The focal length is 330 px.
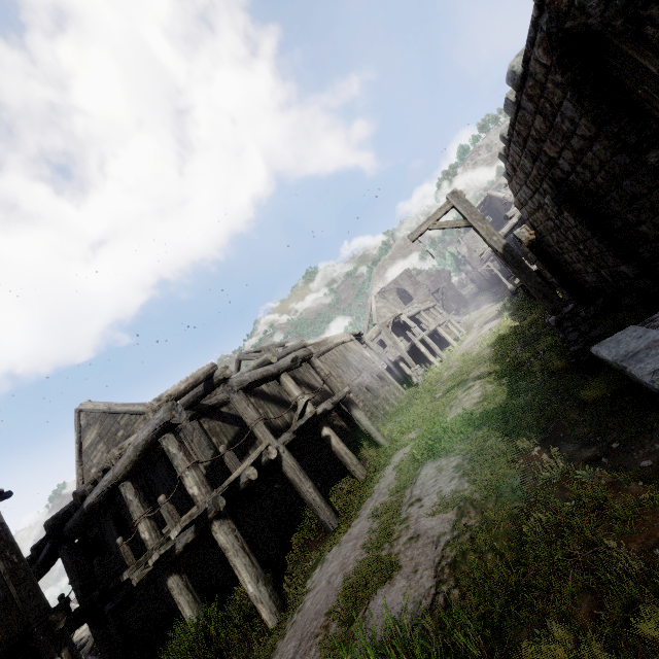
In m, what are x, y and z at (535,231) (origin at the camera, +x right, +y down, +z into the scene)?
(7.38, -3.51, 11.77)

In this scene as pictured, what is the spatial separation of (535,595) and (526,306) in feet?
65.5

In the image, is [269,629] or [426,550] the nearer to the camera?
[426,550]

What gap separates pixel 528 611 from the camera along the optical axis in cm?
310

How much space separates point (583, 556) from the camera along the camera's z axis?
3293 millimetres

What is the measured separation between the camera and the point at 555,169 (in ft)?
24.4

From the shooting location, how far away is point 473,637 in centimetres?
284

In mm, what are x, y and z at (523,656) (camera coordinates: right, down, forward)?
(1614, 2719, 2740)

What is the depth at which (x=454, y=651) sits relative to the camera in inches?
123

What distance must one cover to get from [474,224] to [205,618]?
10244 millimetres

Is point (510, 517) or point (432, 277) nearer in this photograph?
point (510, 517)

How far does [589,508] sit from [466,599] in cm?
171

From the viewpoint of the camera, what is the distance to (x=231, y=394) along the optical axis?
9.71 m

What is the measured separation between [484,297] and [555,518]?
2300 inches

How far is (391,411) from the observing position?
61.9ft

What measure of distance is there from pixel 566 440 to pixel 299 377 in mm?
11916

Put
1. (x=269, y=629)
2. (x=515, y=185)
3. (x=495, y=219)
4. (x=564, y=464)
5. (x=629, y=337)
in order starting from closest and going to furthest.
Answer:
1. (x=564, y=464)
2. (x=629, y=337)
3. (x=269, y=629)
4. (x=515, y=185)
5. (x=495, y=219)

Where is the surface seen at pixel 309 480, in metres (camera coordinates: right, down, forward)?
(-0.53, 3.98, 8.70)

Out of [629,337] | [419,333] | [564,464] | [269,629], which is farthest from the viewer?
[419,333]

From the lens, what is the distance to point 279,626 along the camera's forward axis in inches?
224

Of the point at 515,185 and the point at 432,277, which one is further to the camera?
the point at 432,277

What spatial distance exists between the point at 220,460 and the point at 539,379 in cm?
897

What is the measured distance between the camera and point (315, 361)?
1340 centimetres
